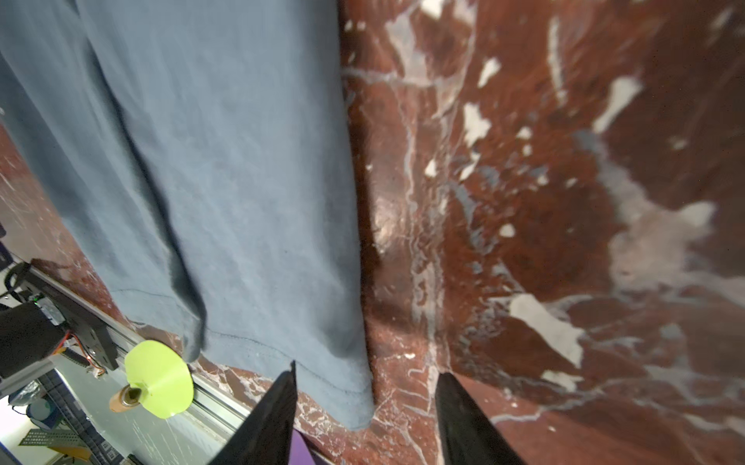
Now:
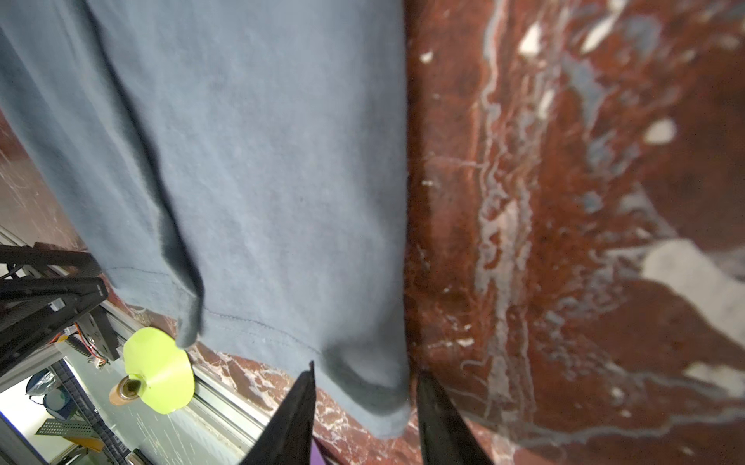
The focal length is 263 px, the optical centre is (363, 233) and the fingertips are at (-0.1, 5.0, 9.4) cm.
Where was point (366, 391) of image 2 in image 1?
[340, 394]
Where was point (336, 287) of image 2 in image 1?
[312, 317]
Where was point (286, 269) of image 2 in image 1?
[275, 301]
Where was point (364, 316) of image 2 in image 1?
[333, 338]
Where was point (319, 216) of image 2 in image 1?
[299, 266]
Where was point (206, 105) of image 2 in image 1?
[210, 177]
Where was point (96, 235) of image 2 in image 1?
[105, 262]
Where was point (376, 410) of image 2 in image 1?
[347, 408]
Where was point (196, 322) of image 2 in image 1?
[200, 340]
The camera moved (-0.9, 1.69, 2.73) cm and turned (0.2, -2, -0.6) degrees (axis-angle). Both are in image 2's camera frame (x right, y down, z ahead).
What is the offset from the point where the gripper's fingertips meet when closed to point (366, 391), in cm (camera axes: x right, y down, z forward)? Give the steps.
In image 1: (340, 394)
Lens distortion: small
Corrected for the turn = (340, 394) rotated by (-0.2, 2, 0.6) degrees = (347, 395)
Disparity in x = 347 - 366 = -19 px
Pixels from centre = 347 - 363 = -16 px
Depth = (focal length * move right - pixels from centre * move ahead) / disparity = (263 * (-0.9) - (-16) * 2.73) / (-19) = (-236.7 - (-43.68)) / (-19) = -193.02 / (-19) = 10.2 cm
Right of the camera ≈ 0.1 cm
Down from the camera ≈ 5.8 cm
From the fingertips = (right, down, depth) - fingertips = (0.1, 5.8, 10.2) - (-0.1, 5.0, 9.4) = (0.2, 0.8, 0.8) cm
Between the fingers? yes
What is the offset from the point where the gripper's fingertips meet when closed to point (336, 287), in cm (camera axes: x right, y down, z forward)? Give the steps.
In image 1: (312, 317)
Lens distortion: small, but non-square pixels can throw off triangulation
Depth by eye ≈ 8.4 cm
Right of the camera = (x - centre x) * depth / focal length = (336 - 363) * 8.4 / 263 = -0.9 cm
Down from the camera = (y - centre y) * depth / focal length = (287 - 233) * 8.4 / 263 = 1.7 cm
From the fingertips = (right, down, depth) - fingertips = (-0.9, 1.7, 8.4) - (-0.1, 5.0, 9.4) = (-0.8, -3.3, -1.0) cm
Between the fingers? no
